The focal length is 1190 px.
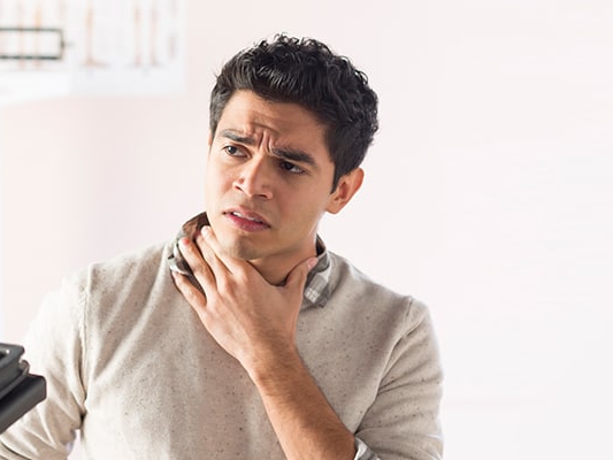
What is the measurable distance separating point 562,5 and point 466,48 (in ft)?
1.09

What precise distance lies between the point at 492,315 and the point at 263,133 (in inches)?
97.4

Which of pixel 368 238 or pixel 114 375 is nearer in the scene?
pixel 114 375

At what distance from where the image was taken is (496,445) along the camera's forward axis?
3931mm

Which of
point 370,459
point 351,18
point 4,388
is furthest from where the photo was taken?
point 351,18

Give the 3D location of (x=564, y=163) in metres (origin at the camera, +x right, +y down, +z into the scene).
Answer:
(0.83, -0.21, 3.84)

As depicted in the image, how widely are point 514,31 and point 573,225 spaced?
0.66 meters

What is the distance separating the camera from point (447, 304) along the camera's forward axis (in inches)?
156

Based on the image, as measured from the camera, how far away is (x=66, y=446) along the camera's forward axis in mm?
1680

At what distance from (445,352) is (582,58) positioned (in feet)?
3.47

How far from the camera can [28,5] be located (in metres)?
3.62

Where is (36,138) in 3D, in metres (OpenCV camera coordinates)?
(-0.87, -0.29, 3.81)

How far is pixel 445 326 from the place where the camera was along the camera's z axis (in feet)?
13.0

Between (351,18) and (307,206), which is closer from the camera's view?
(307,206)

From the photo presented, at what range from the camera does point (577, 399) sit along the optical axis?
3.97 metres

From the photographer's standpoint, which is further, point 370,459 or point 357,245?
point 357,245

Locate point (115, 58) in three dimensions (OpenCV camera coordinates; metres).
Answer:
(-0.59, -0.53, 3.62)

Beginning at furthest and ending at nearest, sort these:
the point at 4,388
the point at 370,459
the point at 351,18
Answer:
the point at 351,18 → the point at 370,459 → the point at 4,388

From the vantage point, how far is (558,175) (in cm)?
384

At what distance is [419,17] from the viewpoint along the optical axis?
3.76m

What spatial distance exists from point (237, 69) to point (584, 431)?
2.68m

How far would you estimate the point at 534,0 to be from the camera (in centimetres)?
377

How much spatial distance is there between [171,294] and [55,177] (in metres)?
2.29
